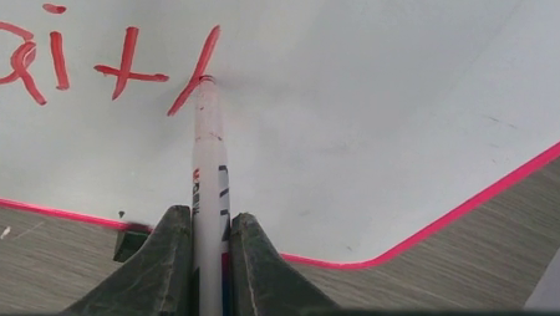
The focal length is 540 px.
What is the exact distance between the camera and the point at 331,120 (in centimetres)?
18.5

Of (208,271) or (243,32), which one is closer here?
(208,271)

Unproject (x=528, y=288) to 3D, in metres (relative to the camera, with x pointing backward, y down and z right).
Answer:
(-0.412, 0.095, 0.180)

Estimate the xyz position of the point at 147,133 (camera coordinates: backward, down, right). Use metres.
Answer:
(-0.199, -0.009, -0.050)

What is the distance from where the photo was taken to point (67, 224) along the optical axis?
0.293 meters

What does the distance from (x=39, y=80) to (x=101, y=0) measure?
0.045m

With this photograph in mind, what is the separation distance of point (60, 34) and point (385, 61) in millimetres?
96

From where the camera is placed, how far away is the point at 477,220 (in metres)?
0.378

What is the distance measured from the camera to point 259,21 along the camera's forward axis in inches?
5.86

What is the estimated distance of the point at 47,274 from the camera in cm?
29.8

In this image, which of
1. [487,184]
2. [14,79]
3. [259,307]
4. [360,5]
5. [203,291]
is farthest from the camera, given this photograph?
[487,184]

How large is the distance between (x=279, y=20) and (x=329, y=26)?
1.4 centimetres

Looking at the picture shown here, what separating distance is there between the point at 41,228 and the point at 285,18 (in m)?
0.211

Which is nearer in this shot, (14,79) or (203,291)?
(203,291)

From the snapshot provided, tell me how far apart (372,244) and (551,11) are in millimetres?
158

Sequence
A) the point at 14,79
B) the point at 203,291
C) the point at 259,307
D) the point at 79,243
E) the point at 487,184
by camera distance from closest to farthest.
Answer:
the point at 259,307 → the point at 203,291 → the point at 14,79 → the point at 487,184 → the point at 79,243

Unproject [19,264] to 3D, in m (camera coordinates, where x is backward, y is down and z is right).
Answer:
(-0.291, 0.060, -0.148)

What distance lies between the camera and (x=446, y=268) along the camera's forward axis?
0.382m

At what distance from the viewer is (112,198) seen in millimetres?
244

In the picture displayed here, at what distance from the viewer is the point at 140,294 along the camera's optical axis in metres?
0.085

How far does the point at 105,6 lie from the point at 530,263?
14.30 inches

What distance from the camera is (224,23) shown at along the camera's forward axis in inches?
6.04
